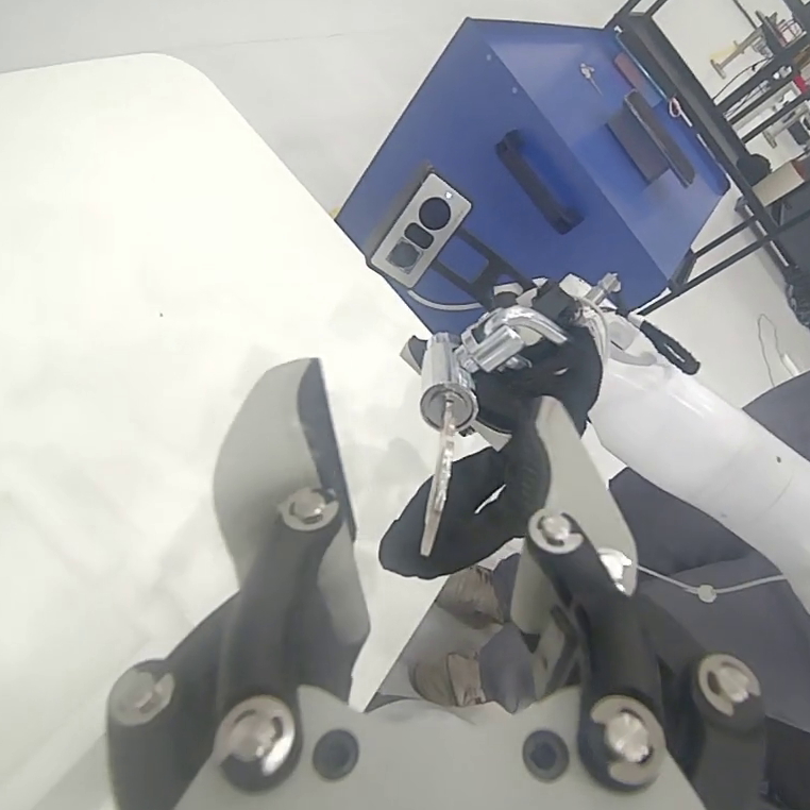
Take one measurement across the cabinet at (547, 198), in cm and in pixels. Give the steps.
Physical size ≈ 41.0 cm
Endpoints: (408, 106), (669, 278)
Size in the image = sqrt((669 - 408)^2 + (278 - 106)^2) = 313 px
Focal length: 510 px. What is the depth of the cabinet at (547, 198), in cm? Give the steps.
Depth = focal length * physical size / size in the image = 510 * 41.0 / 313 = 66.8 cm
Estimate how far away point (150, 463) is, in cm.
36.8
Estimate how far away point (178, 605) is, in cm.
34.2
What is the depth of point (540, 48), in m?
0.731
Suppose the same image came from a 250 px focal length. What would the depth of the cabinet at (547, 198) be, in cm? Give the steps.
Depth = focal length * physical size / size in the image = 250 * 41.0 / 313 = 32.7 cm
